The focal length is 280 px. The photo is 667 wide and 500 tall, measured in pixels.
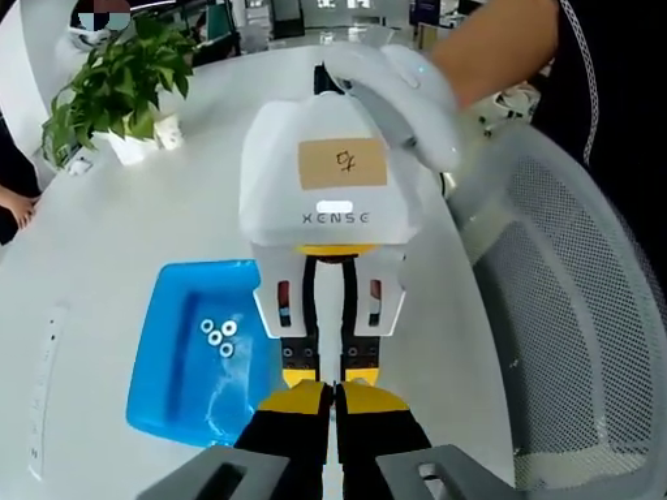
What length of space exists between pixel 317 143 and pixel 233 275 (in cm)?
20.5

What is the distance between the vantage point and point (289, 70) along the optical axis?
86.0 cm

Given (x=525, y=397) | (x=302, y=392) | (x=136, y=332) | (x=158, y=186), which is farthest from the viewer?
(x=158, y=186)

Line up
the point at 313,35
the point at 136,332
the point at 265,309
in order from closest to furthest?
the point at 265,309, the point at 136,332, the point at 313,35

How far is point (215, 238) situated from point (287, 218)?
0.960ft

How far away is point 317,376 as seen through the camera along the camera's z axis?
15.5 cm

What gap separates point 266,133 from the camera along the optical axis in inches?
3.46

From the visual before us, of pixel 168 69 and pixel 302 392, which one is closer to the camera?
pixel 302 392

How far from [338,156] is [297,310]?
0.099m

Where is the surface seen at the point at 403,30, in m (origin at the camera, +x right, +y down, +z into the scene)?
(1.308, -4.126, 3.807)

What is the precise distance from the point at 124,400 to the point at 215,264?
0.191 metres

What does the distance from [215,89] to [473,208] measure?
93.0cm

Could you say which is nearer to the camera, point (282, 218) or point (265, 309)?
point (282, 218)

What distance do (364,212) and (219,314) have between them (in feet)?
0.791

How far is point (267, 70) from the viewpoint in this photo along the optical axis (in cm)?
89.5

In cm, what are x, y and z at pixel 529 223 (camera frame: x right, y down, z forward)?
(22.6, -3.3, 25.7)

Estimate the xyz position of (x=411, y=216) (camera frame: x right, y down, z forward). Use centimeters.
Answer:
(2.4, -1.0, 8.1)

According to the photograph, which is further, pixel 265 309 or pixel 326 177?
pixel 265 309

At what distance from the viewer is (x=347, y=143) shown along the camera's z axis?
76 mm

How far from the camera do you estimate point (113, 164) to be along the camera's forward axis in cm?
52.2

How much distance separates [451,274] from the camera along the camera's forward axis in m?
0.290

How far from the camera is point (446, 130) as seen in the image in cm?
7.7

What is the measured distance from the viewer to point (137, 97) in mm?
366
